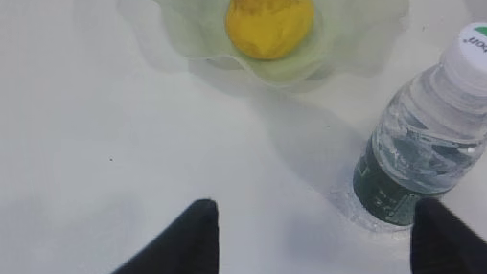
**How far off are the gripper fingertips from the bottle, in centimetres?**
13.8 cm

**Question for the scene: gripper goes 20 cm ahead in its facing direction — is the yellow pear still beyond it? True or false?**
True

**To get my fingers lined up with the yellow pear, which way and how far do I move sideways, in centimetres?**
Left by 3.1 cm

